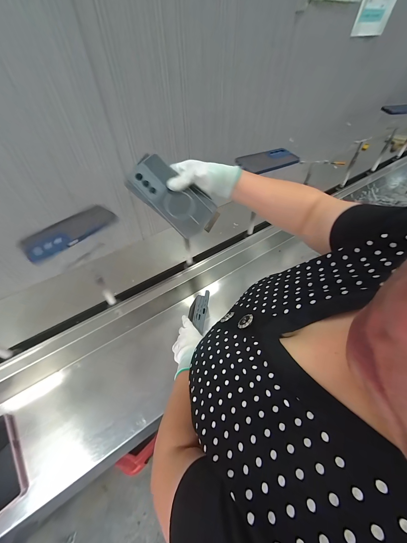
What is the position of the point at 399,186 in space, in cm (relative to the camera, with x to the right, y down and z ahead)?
(98.1, -42.9, 109.2)

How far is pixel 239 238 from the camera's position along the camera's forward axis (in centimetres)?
77.9

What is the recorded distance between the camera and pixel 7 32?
1.153ft

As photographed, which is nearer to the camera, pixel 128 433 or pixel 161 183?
pixel 161 183

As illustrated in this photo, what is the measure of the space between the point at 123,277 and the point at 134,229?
173 mm

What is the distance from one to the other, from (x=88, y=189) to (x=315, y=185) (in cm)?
114.5

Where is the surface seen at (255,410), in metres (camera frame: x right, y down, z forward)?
(0.047, 0.125, 0.199)

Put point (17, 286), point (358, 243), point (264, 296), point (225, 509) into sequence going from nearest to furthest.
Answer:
1. point (225, 509)
2. point (358, 243)
3. point (264, 296)
4. point (17, 286)

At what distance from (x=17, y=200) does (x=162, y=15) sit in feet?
1.743

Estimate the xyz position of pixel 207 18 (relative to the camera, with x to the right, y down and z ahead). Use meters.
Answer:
(0.012, -0.705, 0.583)

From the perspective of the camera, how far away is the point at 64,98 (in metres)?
0.442

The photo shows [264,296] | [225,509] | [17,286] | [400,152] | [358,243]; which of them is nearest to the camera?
[225,509]

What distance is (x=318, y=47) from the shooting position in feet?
2.396

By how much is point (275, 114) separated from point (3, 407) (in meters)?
1.430

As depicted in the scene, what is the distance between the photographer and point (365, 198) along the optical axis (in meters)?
0.973

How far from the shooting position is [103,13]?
402 millimetres

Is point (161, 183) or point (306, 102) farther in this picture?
point (306, 102)

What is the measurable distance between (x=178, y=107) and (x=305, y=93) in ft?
2.258

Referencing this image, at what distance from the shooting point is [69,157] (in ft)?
1.690

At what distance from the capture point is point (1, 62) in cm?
36.8

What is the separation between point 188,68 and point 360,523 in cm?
83.2

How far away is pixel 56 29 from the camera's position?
0.380 meters
